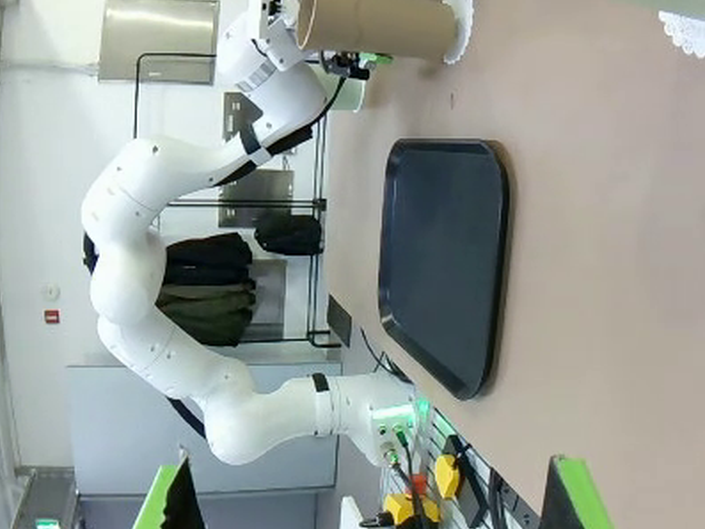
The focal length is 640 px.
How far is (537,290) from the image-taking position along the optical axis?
534mm

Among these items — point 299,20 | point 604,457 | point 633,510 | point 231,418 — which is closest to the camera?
point 633,510

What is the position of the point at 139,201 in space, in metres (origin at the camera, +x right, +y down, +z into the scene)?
(-0.309, -0.093, 0.893)

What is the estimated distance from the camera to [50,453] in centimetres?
455.5

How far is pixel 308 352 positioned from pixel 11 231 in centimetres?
238.4

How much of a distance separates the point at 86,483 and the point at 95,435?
0.451 meters

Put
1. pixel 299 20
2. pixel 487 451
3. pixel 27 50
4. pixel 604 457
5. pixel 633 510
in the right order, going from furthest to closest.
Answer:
pixel 27 50 > pixel 299 20 > pixel 487 451 > pixel 604 457 > pixel 633 510

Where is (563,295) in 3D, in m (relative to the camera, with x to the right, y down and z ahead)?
(0.169, 0.024, 0.494)

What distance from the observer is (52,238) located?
4303mm

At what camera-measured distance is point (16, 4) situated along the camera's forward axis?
13.022 ft

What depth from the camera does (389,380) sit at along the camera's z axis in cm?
118.1

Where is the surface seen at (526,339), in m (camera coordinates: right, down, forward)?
(0.154, 0.066, 0.549)

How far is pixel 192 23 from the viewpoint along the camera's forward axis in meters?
4.274

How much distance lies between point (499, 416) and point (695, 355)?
0.874 feet

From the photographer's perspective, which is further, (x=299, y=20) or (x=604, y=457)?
(x=299, y=20)

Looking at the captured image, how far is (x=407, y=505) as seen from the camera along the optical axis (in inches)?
41.97

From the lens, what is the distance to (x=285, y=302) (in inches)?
193.45

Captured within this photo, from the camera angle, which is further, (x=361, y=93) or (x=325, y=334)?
(x=325, y=334)

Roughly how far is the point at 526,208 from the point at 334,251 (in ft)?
2.339

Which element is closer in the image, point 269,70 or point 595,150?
point 595,150

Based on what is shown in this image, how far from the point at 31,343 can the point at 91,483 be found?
1147 mm

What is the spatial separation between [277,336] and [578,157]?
4.579 m

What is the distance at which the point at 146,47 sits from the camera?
166.69 inches
